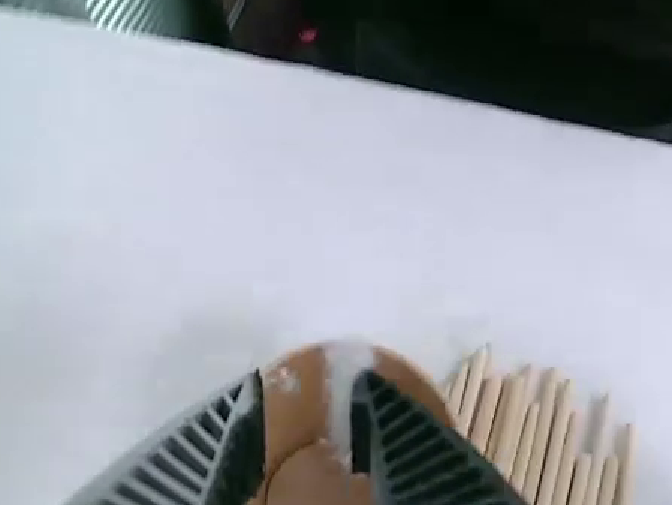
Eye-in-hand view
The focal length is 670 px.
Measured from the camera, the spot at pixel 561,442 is 11.8 in away.
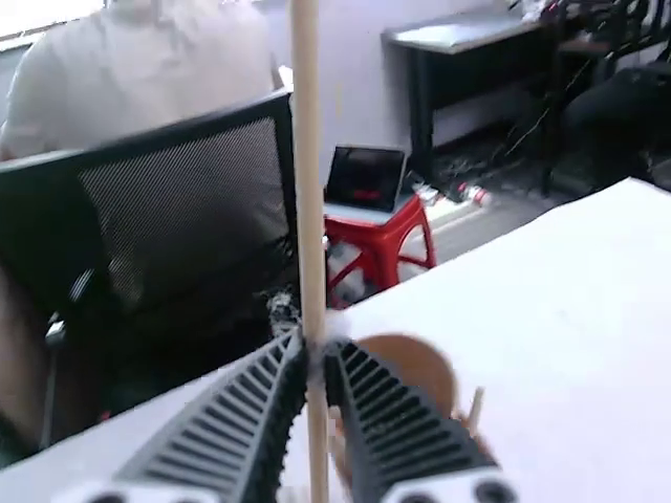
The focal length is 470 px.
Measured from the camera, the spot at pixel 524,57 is 86.6 in away.
